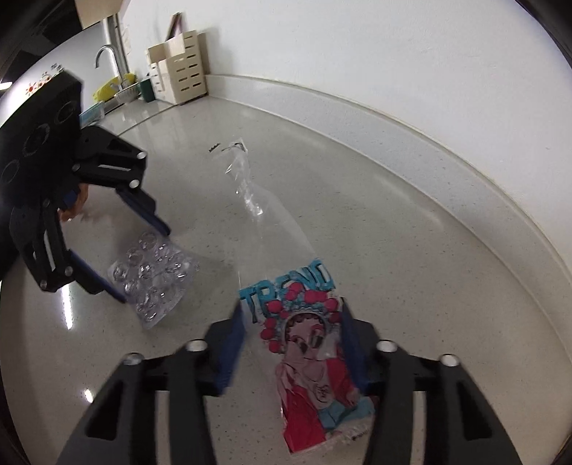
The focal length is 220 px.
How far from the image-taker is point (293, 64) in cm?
24.2

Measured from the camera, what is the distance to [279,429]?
0.080 m

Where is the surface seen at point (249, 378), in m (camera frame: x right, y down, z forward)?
(-0.019, 0.076, 0.099)

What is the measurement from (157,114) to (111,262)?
0.381 metres

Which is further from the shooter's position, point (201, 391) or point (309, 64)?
point (309, 64)

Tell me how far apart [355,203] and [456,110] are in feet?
0.448

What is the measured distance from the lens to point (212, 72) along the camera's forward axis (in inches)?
15.16

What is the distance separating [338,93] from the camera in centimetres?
22.5

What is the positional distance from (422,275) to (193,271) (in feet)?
0.532

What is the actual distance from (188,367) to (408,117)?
0.252 meters

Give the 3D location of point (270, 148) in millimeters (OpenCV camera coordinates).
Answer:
(-18, -97, 246)

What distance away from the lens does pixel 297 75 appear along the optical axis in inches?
9.82

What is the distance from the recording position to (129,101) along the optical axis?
586 millimetres

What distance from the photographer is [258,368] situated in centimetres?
10.3

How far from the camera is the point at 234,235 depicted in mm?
162

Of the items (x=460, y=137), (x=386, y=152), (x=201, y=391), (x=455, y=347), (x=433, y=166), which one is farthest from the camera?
(x=386, y=152)

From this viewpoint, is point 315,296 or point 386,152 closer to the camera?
point 315,296

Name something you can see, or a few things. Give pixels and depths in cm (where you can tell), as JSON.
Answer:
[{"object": "sink tap", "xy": [118, 62]}, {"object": "printed cellophane wrapper", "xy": [308, 343], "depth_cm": 10.1}]
